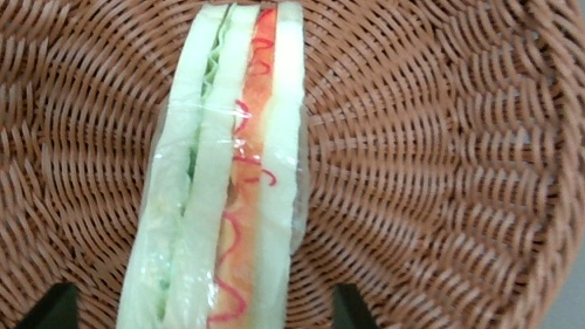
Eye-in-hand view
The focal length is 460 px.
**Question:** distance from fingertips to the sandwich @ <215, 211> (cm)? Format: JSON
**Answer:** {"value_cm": 3.7}

